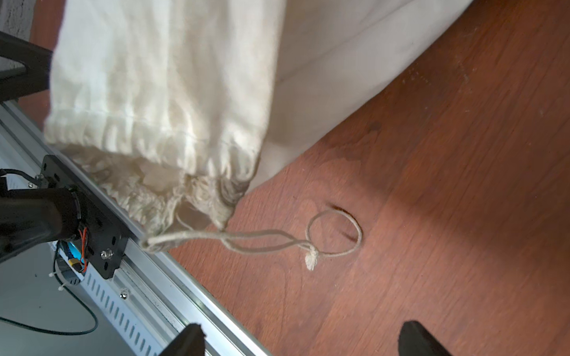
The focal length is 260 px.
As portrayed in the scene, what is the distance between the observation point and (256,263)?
0.814ft

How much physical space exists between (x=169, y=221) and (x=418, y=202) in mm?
159

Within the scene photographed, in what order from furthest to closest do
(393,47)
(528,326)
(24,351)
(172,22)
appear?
(24,351) > (528,326) > (393,47) > (172,22)

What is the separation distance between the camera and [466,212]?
16.7 cm

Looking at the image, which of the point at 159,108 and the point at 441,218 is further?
the point at 441,218

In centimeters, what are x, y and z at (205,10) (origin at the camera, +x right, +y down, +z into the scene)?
(-2.0, -4.1, 7.3)

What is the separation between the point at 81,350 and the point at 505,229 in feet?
1.67

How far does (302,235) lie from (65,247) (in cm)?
33.8

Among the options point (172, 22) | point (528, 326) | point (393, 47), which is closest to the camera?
point (172, 22)

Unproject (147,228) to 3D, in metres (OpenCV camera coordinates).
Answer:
(-0.049, 0.017, 0.099)

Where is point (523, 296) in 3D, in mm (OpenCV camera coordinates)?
(149, 69, 152)

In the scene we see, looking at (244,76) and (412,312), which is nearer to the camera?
(244,76)

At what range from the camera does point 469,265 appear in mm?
165

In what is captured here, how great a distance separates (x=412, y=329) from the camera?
80 millimetres

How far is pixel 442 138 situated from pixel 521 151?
0.146ft

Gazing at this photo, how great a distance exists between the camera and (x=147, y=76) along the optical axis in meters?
0.08

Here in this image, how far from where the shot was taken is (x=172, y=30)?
0.241 feet

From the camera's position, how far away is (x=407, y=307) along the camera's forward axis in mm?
184

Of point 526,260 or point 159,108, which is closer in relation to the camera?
point 159,108

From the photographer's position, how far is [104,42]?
0.260 feet

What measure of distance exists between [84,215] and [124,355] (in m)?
0.17

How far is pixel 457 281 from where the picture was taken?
0.17 meters

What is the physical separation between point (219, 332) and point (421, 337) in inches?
9.46
